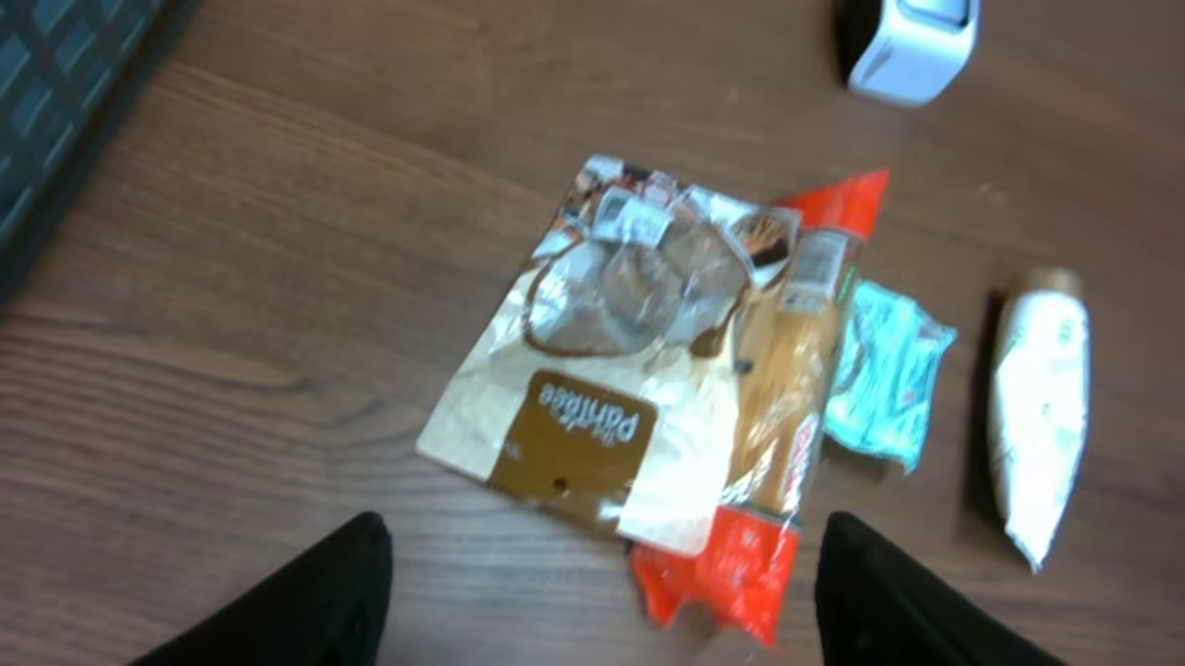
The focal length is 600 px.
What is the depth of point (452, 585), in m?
0.297
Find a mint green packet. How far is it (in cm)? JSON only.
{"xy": [895, 341], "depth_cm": 39.4}
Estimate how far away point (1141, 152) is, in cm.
61.7
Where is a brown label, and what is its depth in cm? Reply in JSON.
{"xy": [582, 428], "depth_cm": 30.6}
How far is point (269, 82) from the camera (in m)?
0.367
